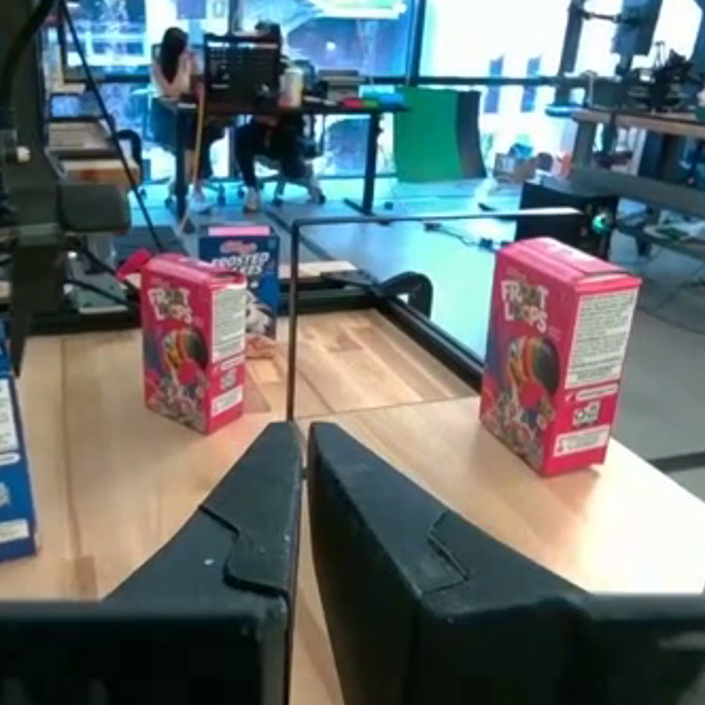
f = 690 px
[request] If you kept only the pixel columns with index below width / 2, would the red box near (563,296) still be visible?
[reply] no
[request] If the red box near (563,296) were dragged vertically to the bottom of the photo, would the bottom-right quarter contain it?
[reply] yes
